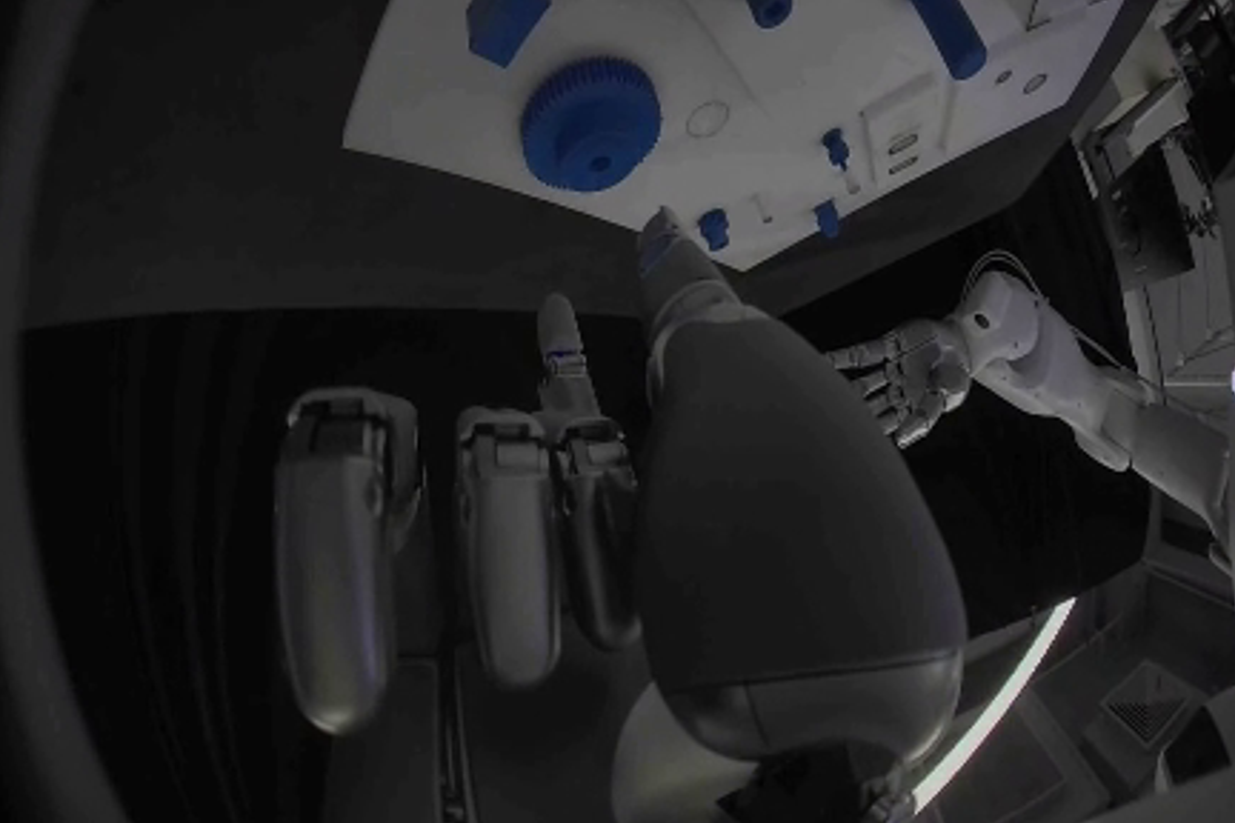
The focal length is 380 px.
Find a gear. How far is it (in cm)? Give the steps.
Location: (590, 127)
Edges: (590, 58), (590, 192)
Size in the image = 192 - 58 = 134 px
True size ≈ 5.0 cm
Distance from the camera = focal length · true size / size in the image = 380 · 5.0 / 134 = 14.2 cm
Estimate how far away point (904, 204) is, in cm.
37.2
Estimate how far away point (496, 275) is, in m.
0.262
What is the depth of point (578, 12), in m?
0.109
